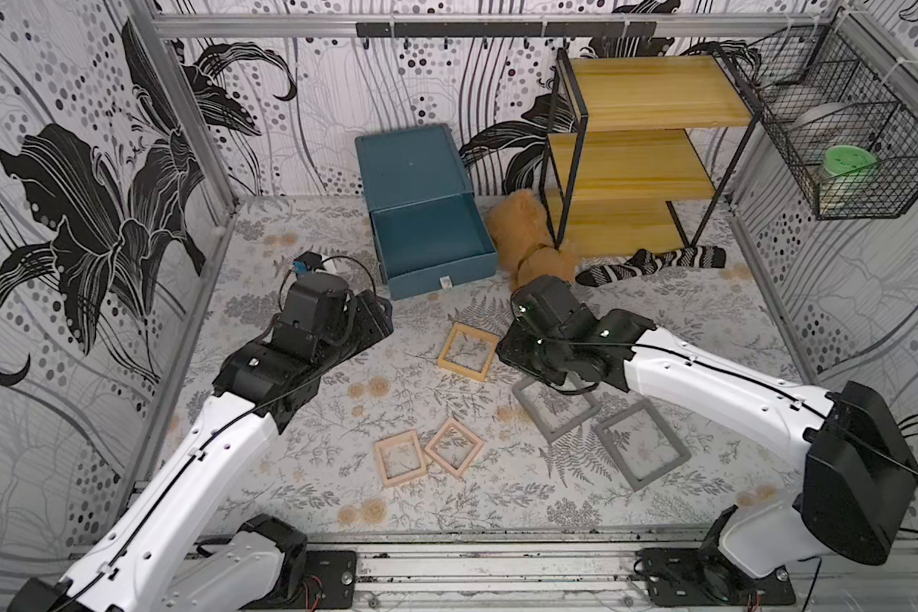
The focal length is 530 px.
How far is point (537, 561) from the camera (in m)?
0.775
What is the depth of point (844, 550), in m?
0.459
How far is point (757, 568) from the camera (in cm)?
61.2
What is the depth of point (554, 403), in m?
0.921
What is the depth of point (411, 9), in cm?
93.5
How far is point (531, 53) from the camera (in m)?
1.011
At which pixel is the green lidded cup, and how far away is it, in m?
(845, 180), 0.822 m
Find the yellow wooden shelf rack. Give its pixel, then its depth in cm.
(641, 153), 108.5 cm
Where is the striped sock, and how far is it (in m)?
(641, 261), 1.099 m
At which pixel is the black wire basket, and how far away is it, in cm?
(864, 135), 90.5 cm
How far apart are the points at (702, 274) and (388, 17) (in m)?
0.790
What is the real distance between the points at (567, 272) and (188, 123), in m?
0.805
